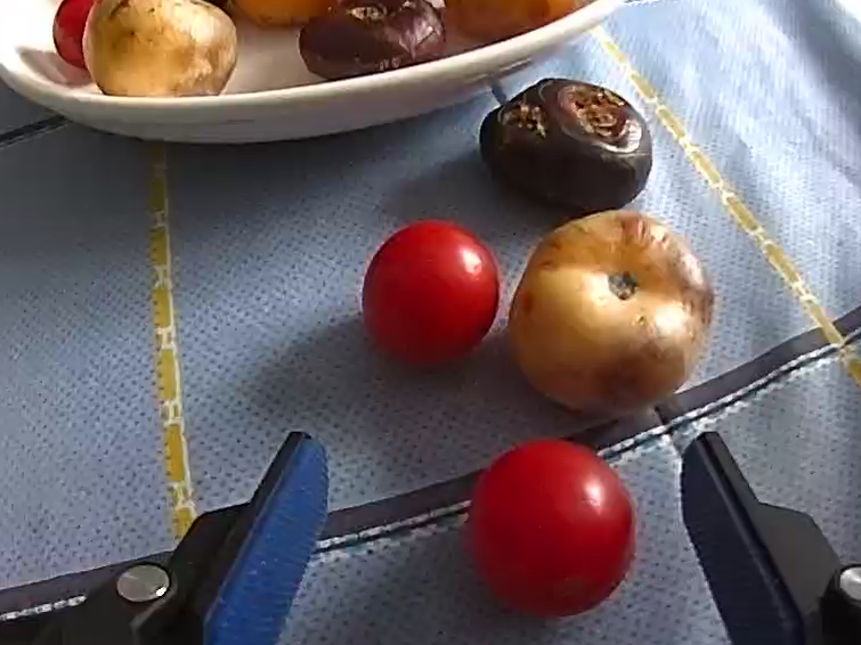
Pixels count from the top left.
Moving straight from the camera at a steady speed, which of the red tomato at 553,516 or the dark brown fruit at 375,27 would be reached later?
the dark brown fruit
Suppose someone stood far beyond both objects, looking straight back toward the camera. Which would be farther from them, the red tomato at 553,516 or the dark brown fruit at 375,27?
the red tomato
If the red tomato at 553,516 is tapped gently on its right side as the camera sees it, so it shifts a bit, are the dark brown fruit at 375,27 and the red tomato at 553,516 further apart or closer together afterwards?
closer together
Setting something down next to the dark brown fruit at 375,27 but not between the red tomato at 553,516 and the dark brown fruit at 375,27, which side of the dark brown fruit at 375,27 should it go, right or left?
left
